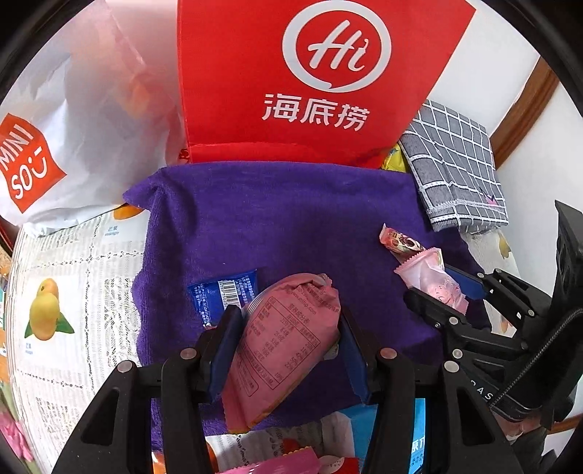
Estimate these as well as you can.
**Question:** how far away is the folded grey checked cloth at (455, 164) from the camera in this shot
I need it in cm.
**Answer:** Around 25.6 centimetres.

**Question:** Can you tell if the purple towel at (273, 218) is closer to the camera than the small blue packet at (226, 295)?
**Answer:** No

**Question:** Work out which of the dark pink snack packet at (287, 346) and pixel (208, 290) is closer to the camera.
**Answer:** The dark pink snack packet at (287, 346).

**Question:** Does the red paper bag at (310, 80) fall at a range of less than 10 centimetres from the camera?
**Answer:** No

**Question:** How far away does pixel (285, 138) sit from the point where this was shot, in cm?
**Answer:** I'd estimate 18.6 centimetres.

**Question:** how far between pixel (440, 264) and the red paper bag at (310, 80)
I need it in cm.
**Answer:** The distance is about 17.9 centimetres.

